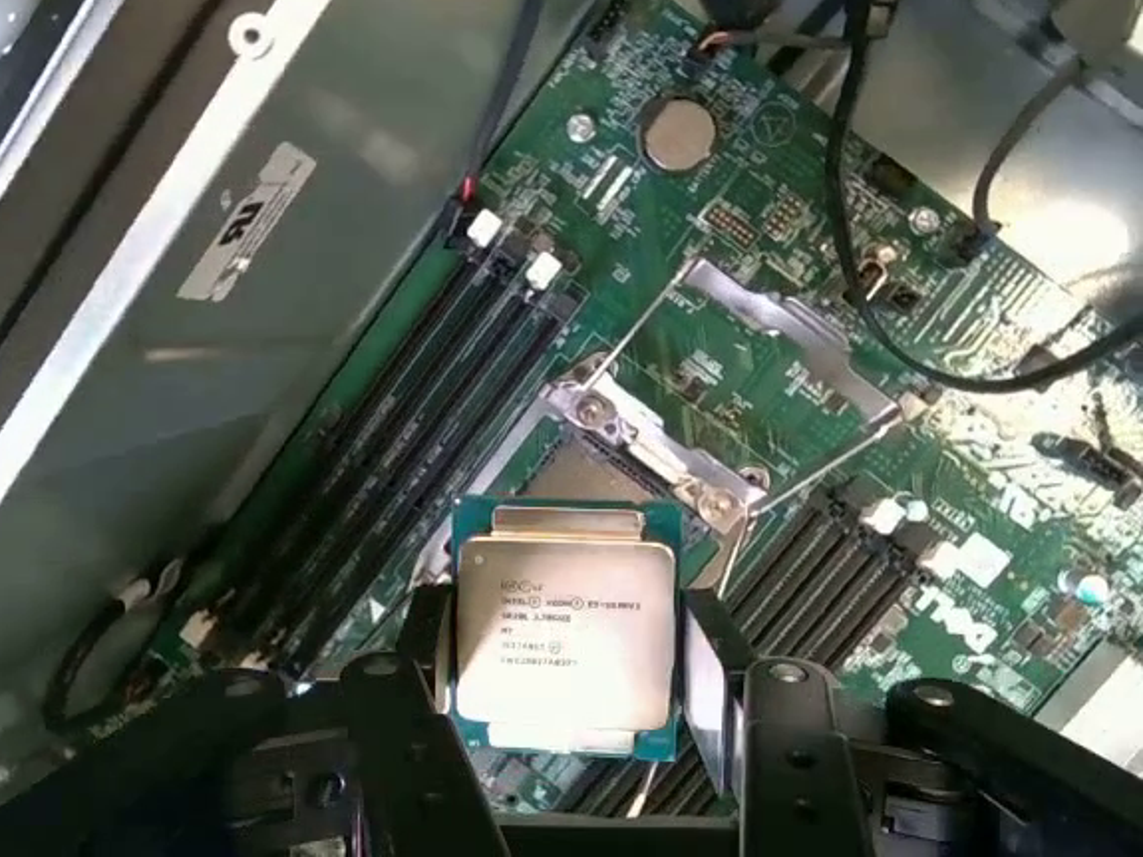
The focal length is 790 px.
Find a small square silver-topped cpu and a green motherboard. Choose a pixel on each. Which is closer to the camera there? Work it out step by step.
Small square silver-topped cpu: pixel (567, 619), depth ~ 14.0 cm
Green motherboard: pixel (998, 619), depth ~ 23.0 cm
Comparison: 14.0 < 23.0
Closer to the camera: small square silver-topped cpu
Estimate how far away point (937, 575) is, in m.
0.215
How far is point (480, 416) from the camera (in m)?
0.236
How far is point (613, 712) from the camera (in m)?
0.139
